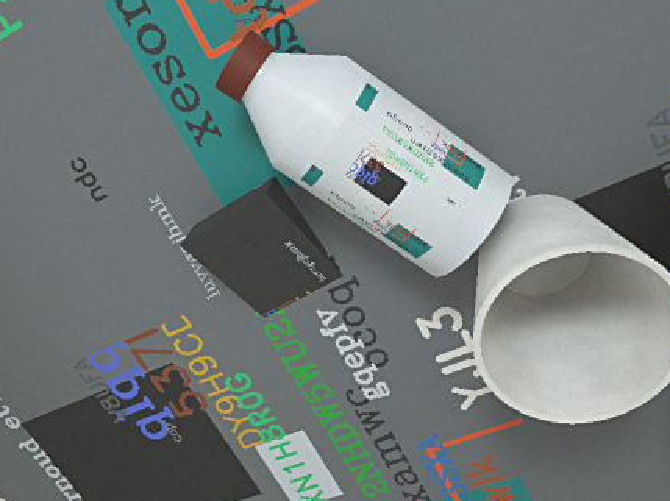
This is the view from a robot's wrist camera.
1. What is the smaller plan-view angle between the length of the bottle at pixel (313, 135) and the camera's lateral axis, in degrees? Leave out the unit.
35
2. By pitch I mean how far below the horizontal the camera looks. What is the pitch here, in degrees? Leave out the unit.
65
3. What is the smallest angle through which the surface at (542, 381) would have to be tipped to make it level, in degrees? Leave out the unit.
82
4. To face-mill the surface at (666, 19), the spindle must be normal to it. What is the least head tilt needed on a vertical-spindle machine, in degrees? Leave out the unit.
0
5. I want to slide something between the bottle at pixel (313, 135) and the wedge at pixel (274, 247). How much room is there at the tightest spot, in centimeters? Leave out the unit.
1.6
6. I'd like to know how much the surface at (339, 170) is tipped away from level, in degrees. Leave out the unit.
12
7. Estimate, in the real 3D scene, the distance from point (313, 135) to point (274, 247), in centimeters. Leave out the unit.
8.8
